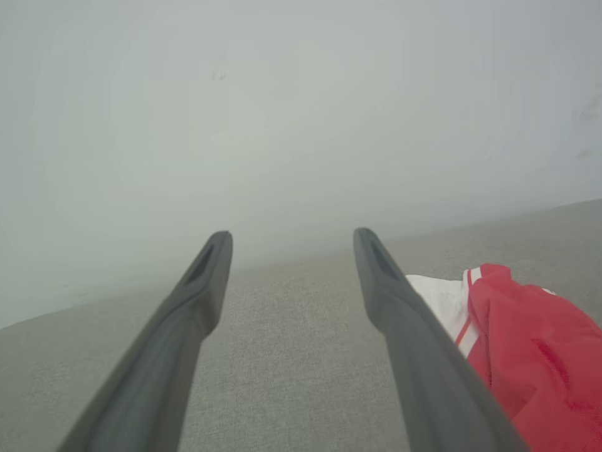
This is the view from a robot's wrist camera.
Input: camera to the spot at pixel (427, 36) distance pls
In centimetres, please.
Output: 49.7
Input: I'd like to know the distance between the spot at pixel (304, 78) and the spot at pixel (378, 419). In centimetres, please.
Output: 47.4
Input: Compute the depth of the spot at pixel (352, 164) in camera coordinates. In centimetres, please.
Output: 56.7
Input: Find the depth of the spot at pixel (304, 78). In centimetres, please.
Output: 49.6
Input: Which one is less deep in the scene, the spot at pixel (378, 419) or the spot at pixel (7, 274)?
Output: spot at pixel (378, 419)
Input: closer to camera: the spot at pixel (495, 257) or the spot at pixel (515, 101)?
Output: spot at pixel (495, 257)
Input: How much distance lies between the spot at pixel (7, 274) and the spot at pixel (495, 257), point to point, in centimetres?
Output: 81.9
